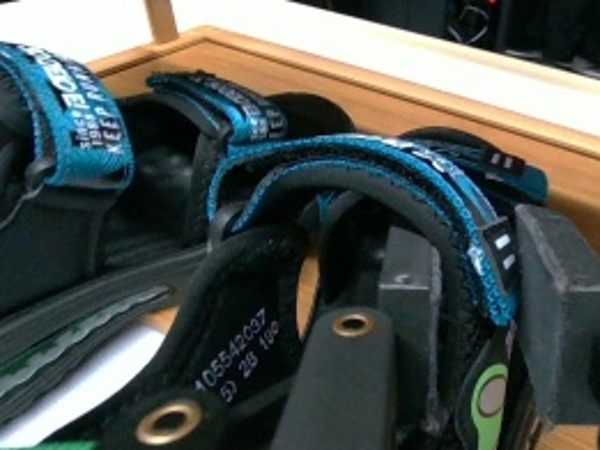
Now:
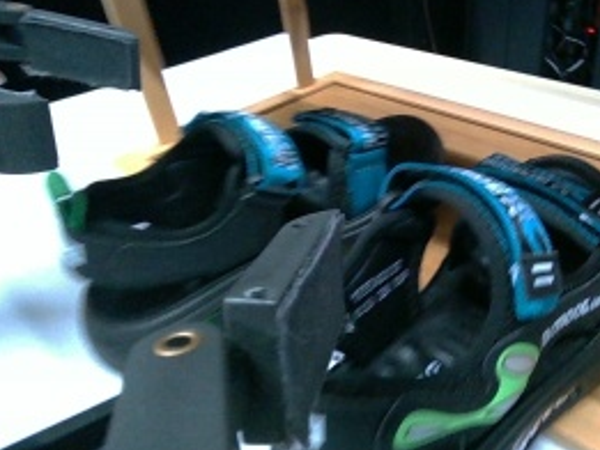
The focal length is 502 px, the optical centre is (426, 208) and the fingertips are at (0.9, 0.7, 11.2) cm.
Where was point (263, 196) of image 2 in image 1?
[59, 194]
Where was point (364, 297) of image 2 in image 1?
[219, 379]
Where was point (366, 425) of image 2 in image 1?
out of view
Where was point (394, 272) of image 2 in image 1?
[256, 329]
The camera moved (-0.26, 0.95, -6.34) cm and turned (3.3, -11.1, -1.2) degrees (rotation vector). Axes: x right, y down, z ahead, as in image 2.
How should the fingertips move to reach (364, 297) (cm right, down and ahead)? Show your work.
Same point in image 1: (219, 379)
Lens distortion: small
Corrected for the turn = (219, 379) rotated by (-3.3, 11.1, 1.2) degrees = (319, 398)
Parallax in y = 398 - 297 = 101 px
Pixels from centre = 398 - 208 = 190 px
Depth = (focal length · move down - pixels from centre · move ahead) / parallax = (502 · 0.95 - 190 · (-6.34)) / 101 = (476.9 - (-1204.6)) / 101 = 1681.5 / 101 = 16.6 cm
Right of the camera = (x - centre x) · depth / focal length = (364 - 426) · 16.6 / 502 = -2.1 cm
Down from the camera = (y - centre y) · depth / focal length = (297 - 208) · 16.6 / 502 = 2.9 cm
From the fingertips = (right, down, depth) - fingertips = (-2.1, 2.9, 16.6) - (0.9, 0.7, 11.2) = (-3.0, 2.2, 5.4) cm
Between the fingers? no
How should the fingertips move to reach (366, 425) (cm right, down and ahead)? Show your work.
Same point in image 1: out of view, so can't triangulate
Depth by eye ≈ 12.8 cm
Right of the camera = (x - centre x) · depth / focal length = (366 - 426) · 12.8 / 502 = -1.5 cm
Down from the camera = (y - centre y) · depth / focal length = (425 - 208) · 12.8 / 502 = 5.5 cm
From the fingertips = (right, down, depth) - fingertips = (-1.5, 5.5, 12.8) - (0.9, 0.7, 11.2) = (-2.4, 4.8, 1.6) cm
Between the fingers? no
